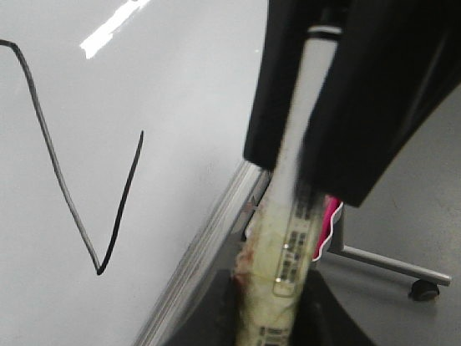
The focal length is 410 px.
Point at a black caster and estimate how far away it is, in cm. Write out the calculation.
Location: (425, 289)
Edge pixels: (421, 301), (428, 280)
Size in pixels = √((428 - 421)² + (301 - 280)²) = 22 px
True size ≈ 5.6 cm
Depth = focal length × true size / size in pixels = 410 × 5.6 / 22 = 104.4 cm
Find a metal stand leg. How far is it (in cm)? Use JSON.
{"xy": [392, 266], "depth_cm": 107.8}
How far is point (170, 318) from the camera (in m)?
0.24
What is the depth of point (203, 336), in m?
0.08
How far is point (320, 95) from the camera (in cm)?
9.9
